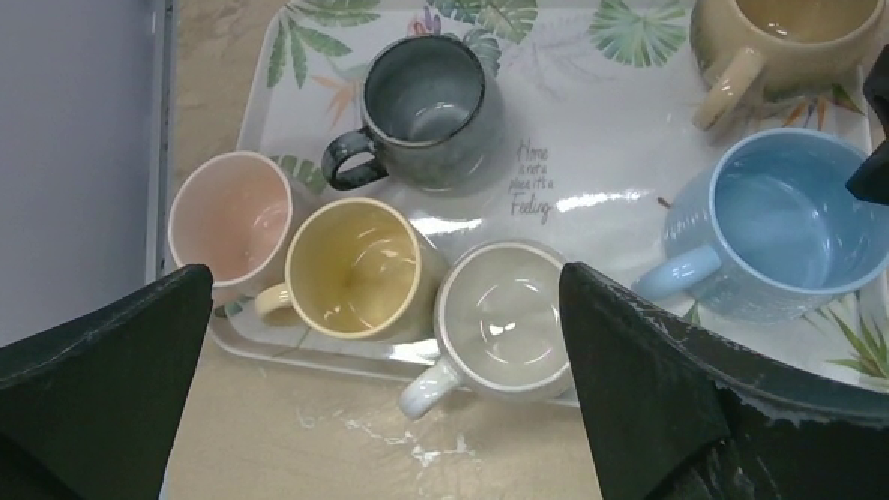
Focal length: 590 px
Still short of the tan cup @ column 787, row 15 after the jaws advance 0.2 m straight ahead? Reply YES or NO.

YES

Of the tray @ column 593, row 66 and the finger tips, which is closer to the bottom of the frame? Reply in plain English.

The finger tips are closer to the bottom edge than the tray @ column 593, row 66.

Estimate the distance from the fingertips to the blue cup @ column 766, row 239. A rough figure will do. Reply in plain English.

The blue cup @ column 766, row 239 is located 0.32 m from the end effector's fingertips.

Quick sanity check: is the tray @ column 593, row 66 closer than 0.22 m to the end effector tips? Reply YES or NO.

NO

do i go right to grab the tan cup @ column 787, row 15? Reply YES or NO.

YES

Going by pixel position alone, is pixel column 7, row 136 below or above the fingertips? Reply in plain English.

In the image, pixel column 7, row 136 is above the fingertips.

